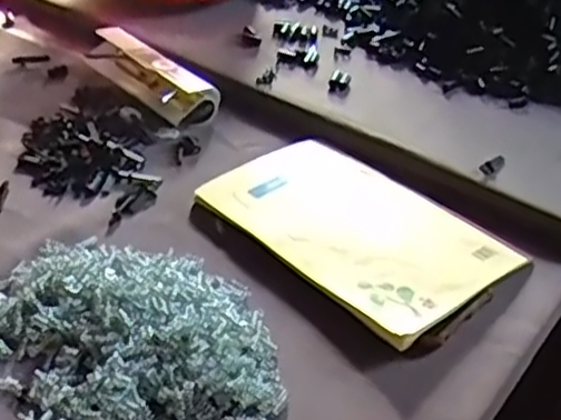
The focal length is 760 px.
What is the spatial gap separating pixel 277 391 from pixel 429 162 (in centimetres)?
26.4

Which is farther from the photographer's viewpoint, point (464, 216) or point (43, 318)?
point (464, 216)

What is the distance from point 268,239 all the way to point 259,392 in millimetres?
132

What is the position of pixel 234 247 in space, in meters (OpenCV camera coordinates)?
(-0.033, 0.026, 0.534)

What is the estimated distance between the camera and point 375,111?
0.68 metres

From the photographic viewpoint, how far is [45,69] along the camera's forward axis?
75.2 centimetres

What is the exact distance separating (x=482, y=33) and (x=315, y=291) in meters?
0.38

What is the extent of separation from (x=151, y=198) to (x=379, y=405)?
248mm

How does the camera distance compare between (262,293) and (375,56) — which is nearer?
(262,293)

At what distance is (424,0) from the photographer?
0.78 meters

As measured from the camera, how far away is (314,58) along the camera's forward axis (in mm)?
747

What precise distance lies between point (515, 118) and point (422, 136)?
0.10m

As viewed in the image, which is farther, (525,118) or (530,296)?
(525,118)

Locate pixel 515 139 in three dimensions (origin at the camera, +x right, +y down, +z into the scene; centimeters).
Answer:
(20.0, -6.0, 64.1)

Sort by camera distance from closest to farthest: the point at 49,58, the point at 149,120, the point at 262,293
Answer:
the point at 262,293 → the point at 149,120 → the point at 49,58

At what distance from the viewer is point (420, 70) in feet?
2.42

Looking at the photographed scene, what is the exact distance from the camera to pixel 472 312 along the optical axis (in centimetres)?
48.4

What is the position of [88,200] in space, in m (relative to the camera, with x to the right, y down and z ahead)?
(-0.146, -0.007, 0.576)

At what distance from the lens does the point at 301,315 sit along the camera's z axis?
0.48m

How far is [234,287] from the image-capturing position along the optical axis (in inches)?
19.44

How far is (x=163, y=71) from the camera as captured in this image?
678mm

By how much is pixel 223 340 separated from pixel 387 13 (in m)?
0.48

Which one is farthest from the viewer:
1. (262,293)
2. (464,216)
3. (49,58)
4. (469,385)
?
(49,58)
